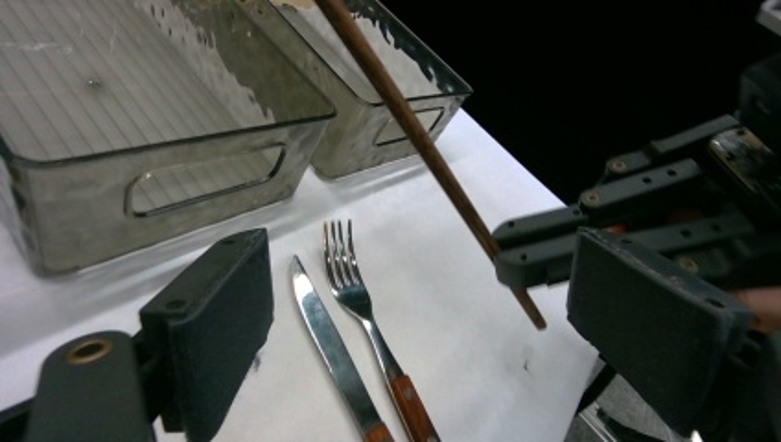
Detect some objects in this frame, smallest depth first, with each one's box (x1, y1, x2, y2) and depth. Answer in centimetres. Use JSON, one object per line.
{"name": "knife with wooden handle", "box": [291, 256, 394, 442], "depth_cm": 21.7}
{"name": "clear gray plastic bin", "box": [0, 0, 335, 274], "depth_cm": 25.2}
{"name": "fork with wooden handle", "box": [324, 221, 440, 442], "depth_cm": 25.5}
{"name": "clear gray plastic bin", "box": [245, 0, 472, 179], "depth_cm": 28.8}

